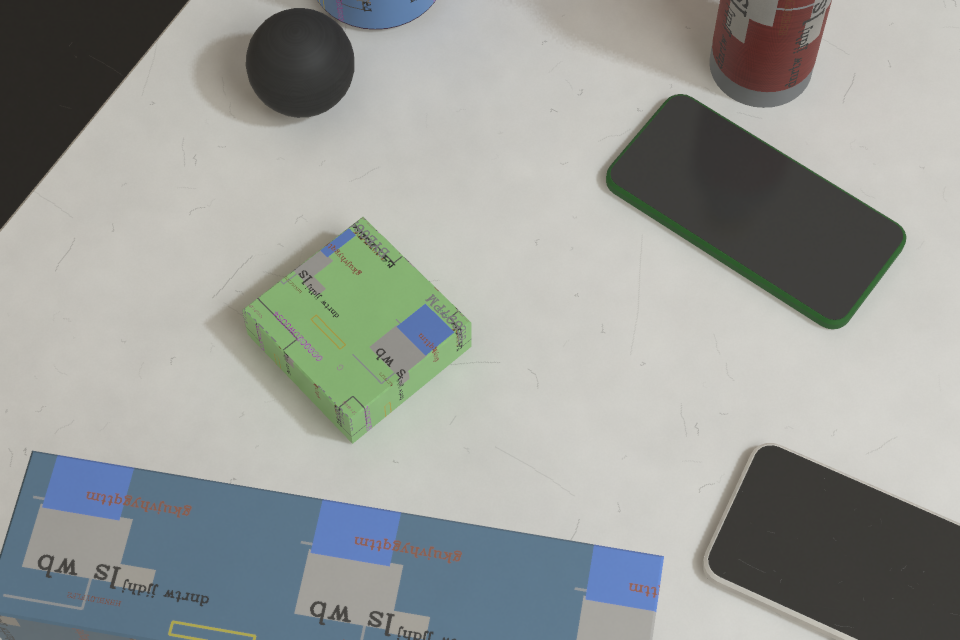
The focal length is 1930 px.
How far into the scene is pixel column 2, row 515, counting from the camera, in mm? Digits only. -> 926
what's the real distance the phone at column 756, row 210 to the box at column 358, row 329
Measure in mm. Digits only. -> 217
Estimate depth: the phone at column 756, row 210. Measure in mm. Digits only. -> 993
In this picture, how far from the camera is pixel column 681, row 603, in mm? Digits only. -> 906
is the camera less than 2000 millimetres away from the box at column 358, row 329
(Y/N) -> Y
the camera and pixel column 840, row 539 more than 460 millimetres apart? (Y/N) -> Y
How far would I have to move to get from the ball at column 300, row 62 to pixel column 840, row 539 in a straight line, in mm? Digits only. -> 358
The ball at column 300, row 62 is how far from the camera, in mm? Digits only. -> 982
